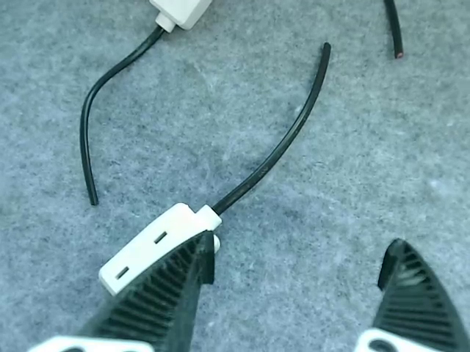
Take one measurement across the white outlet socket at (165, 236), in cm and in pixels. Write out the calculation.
Real size ≈ 5.7 cm
Endpoints: (100, 280), (209, 207)
Apparent size = √((209 − 100)² + (280 − 207)²) = 131 px
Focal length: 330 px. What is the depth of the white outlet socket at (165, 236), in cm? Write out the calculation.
Depth = focal length × real size / apparent size = 330 × 5.7 / 131 = 14.4 cm
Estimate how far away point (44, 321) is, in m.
0.16
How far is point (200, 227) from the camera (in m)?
0.15
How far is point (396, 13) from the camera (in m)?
0.21
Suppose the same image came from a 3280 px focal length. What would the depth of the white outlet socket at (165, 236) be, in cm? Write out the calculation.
Depth = focal length × real size / apparent size = 3280 × 5.7 / 131 = 142.7 cm
